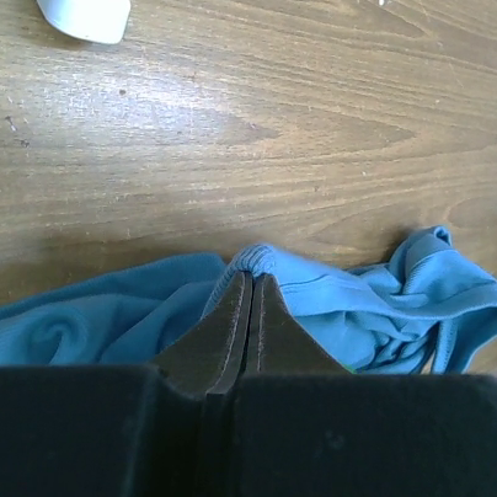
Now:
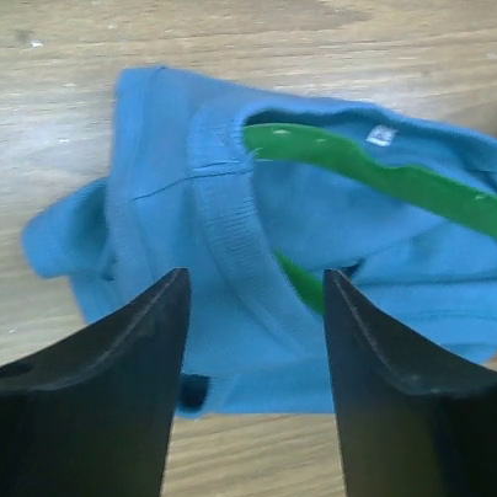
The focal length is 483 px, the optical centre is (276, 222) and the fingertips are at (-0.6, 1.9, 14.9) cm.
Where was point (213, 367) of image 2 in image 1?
out of view
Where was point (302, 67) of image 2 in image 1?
[215, 181]
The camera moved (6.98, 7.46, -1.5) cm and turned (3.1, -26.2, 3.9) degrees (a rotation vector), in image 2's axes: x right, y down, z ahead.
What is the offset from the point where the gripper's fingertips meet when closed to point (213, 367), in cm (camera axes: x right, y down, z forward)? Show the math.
Same point in image 1: out of view, so can't triangulate
Estimated depth: about 18.8 cm
Right of the camera = (x - centre x) * depth / focal length = (213 - 276) * 18.8 / 483 = -2.5 cm
Down from the camera = (y - centre y) * depth / focal length = (367 - 222) * 18.8 / 483 = 5.6 cm
From the fingertips = (right, down, depth) - fingertips = (-2.5, 5.6, 18.8) - (-0.6, 1.9, 14.9) = (-1.9, 3.7, 3.9) cm
Is that point where the fingertips would close? no
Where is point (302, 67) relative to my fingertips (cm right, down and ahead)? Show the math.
Same point in image 1: (215, 181)
Lens distortion: small
With the camera's turn undone = (215, 181) rotated by (-3.1, 26.2, -3.9) degrees = (440, 203)
Parallax in x = 440 - 302 = 138 px
Pixels from centre = 440 - 276 = 164 px
Depth = (focal length * move right - pixels from centre * move ahead) / parallax = (483 * 6.98 - 164 * (-1.5)) / 138 = (3371.34 - (-246)) / 138 = 3617.34 / 138 = 26.2 cm
Right of the camera = (x - centre x) * depth / focal length = (302 - 276) * 26.2 / 483 = 1.4 cm
Down from the camera = (y - centre y) * depth / focal length = (67 - 222) * 26.2 / 483 = -8.4 cm
From the fingertips = (right, down, depth) - fingertips = (1.4, -8.4, 26.2) - (-0.6, 1.9, 14.9) = (2.0, -10.3, 11.3) cm
Is that point where the fingertips would close? no
